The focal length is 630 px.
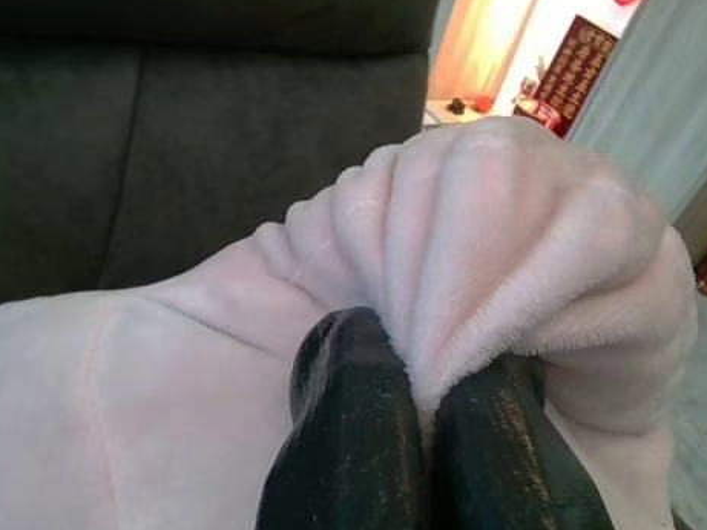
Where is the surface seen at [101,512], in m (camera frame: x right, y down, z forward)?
(-0.038, 0.037, 0.091)

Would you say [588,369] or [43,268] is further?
[43,268]

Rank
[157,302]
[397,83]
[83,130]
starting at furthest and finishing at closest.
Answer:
[397,83] → [83,130] → [157,302]

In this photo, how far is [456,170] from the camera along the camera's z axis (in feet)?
0.304

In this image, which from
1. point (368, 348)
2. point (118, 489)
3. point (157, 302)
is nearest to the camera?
point (368, 348)

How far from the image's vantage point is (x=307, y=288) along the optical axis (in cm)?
12.2

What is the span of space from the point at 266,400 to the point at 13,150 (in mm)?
358

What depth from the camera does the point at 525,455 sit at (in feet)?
0.196

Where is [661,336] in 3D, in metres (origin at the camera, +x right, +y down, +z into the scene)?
(0.049, 0.011, 0.097)

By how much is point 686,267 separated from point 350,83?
446 mm

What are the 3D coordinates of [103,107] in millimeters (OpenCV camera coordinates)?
(-166, -105, 419)

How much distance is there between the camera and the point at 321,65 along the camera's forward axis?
50.0 cm

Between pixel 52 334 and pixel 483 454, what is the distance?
0.314 ft

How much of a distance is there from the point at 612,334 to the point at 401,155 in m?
0.044

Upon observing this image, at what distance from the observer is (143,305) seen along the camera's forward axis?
0.427 ft

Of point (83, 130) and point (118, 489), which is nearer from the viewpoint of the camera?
point (118, 489)

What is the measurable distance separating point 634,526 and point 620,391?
0.096 feet

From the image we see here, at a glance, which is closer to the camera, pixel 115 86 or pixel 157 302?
pixel 157 302

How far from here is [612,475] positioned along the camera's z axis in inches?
4.46

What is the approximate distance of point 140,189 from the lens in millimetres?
439

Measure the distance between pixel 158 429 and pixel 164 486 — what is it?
0.012 m

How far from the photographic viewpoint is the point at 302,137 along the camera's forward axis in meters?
0.496

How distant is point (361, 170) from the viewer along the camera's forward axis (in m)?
0.115
